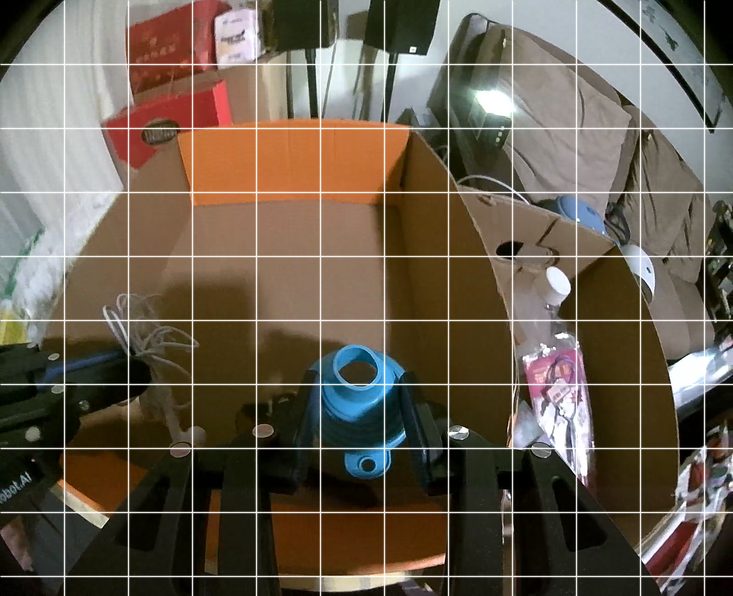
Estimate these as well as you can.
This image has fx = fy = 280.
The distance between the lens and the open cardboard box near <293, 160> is 10 inches.
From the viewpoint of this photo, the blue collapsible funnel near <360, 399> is 4 inches away.
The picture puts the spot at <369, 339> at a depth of 8 inches.
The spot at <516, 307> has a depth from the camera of 9 inches.
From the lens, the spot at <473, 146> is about 18 inches away.
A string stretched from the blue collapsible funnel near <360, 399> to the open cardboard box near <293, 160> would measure 9 inches.
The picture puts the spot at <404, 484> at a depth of 6 inches.
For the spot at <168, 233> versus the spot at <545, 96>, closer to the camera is the spot at <168, 233>.
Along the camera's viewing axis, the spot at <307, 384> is 4 inches out.
